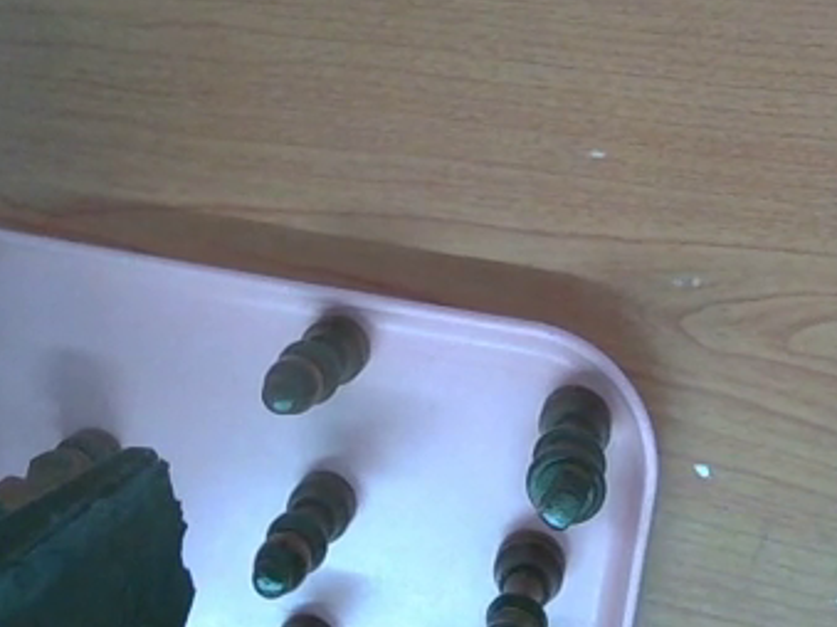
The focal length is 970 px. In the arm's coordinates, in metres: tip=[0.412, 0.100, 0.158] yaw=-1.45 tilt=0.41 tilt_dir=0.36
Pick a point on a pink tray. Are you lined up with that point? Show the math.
Pink tray: pixel (18, 336)
Spot straight below the gripper: (617, 282)
Error right in the picture ≈ -0.157 m
Error up in the picture ≈ -0.019 m
Picture right, in the arm's axes = (cos(yaw), sin(yaw)) = (cos(-1.45), sin(-1.45)) = (0.121, -0.993)
Picture up, in the arm's axes = (-sin(yaw), cos(yaw)) = (0.993, 0.121)
Move = error right × picture right + error up × picture up = -0.157 × (0.121, -0.993) + (-0.019) × (0.993, 0.121) = (-0.038, 0.154) m
Target = tip + move = (0.412, 0.100) + (-0.038, 0.154) = (0.374, 0.254) m
Distance to move = √((-0.038)² + 0.154²) = 0.159 m
Lined up (within 0.02 m)? 0.159 ≥ 0.02, so no
